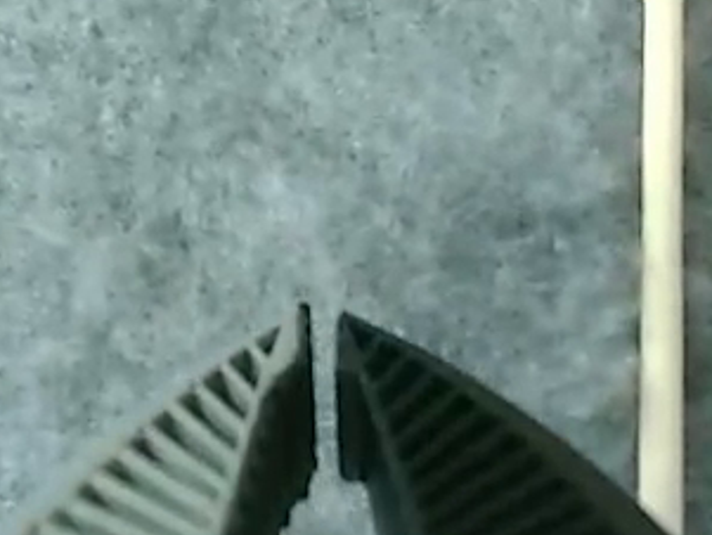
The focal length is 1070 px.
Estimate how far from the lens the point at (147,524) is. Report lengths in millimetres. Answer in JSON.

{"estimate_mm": 96}

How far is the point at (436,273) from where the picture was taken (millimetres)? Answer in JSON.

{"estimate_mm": 164}

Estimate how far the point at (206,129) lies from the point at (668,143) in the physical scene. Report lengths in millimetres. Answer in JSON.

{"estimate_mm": 71}

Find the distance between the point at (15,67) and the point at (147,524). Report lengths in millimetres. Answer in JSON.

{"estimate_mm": 102}

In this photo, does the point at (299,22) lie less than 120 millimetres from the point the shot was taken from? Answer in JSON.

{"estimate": false}

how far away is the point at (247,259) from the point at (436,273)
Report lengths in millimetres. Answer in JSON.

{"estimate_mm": 30}

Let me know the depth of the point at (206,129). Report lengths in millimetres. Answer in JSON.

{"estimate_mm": 169}

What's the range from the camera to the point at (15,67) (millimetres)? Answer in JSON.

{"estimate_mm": 174}

